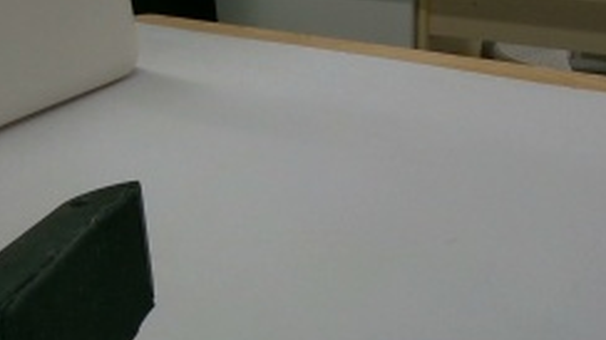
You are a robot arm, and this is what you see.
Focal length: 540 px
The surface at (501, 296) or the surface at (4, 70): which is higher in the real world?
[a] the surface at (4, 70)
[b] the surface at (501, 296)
[a]
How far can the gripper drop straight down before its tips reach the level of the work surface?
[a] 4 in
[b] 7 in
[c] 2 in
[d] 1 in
[a]
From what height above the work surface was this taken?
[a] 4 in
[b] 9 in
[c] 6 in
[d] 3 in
[c]
